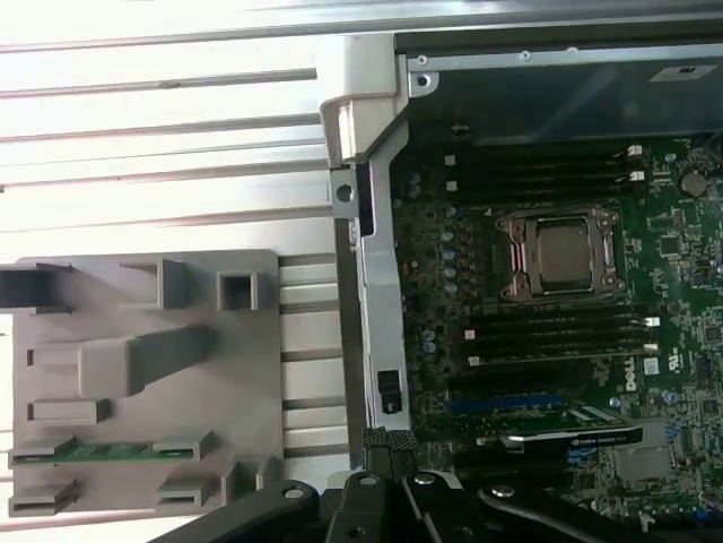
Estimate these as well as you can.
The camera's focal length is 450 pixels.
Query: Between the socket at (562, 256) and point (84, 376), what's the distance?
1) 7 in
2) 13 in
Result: 2) 13 in
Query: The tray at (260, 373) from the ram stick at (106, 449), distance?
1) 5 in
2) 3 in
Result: 1) 5 in
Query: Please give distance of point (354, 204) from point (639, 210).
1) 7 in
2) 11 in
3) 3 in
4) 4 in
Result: 2) 11 in
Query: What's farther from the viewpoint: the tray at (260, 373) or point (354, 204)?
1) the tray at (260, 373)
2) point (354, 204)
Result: 1) the tray at (260, 373)
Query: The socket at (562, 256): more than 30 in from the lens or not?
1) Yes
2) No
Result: 2) No
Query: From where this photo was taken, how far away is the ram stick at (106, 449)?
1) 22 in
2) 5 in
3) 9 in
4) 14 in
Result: 4) 14 in
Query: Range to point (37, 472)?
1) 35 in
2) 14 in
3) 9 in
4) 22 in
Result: 2) 14 in
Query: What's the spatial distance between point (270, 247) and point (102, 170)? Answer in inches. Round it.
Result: 6 in
